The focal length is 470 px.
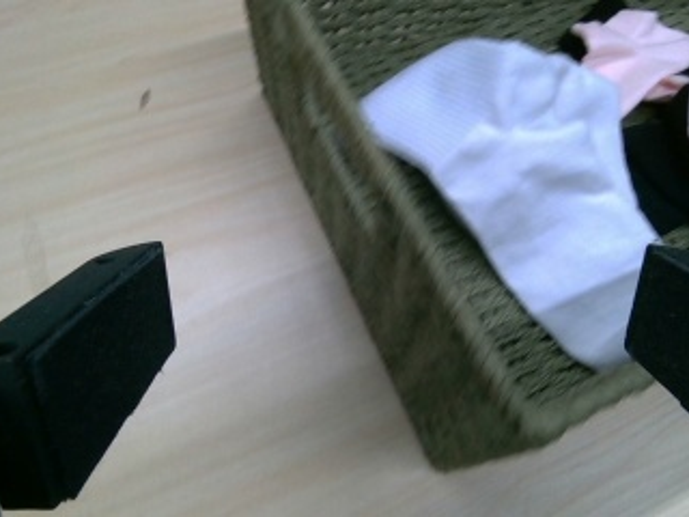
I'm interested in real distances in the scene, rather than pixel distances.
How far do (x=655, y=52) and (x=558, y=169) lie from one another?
15.7 centimetres

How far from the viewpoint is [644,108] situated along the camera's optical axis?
0.303 m

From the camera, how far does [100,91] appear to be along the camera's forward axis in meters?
0.316

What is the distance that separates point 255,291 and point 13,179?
16.4 centimetres

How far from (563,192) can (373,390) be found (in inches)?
5.64

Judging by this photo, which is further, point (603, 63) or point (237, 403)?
point (603, 63)

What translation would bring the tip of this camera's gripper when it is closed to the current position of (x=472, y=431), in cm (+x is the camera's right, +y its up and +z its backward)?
(2.5, -5.3, -3.4)

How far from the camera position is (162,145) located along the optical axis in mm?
297

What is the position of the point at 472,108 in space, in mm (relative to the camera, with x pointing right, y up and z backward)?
(64, 75, -231)

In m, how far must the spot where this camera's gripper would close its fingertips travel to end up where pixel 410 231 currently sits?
0.027

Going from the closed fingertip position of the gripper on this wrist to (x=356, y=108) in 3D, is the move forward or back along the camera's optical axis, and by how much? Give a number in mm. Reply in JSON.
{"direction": "forward", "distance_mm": 45}

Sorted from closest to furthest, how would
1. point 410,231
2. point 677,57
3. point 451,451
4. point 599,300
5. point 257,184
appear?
point 410,231 < point 451,451 < point 599,300 < point 257,184 < point 677,57

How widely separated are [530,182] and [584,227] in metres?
0.043

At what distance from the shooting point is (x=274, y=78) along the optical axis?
0.257 m

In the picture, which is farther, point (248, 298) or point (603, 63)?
point (603, 63)

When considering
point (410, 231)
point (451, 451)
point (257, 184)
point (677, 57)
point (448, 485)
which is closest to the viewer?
point (410, 231)

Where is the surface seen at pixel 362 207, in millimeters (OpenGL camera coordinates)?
(8, 21, -193)

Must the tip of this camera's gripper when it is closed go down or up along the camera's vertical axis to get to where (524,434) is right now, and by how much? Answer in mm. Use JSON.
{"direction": "down", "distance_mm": 41}

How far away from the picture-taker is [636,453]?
217mm

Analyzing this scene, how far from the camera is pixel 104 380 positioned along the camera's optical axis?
0.071 metres

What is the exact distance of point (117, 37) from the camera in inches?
13.35

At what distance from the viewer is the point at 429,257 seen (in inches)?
5.15

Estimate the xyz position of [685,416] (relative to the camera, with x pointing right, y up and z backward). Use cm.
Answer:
(17.2, -8.0, -22.4)

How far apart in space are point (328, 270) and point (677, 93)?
24.0 centimetres

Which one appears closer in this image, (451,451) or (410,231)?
(410,231)

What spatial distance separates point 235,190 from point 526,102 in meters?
0.169

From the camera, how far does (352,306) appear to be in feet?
0.820
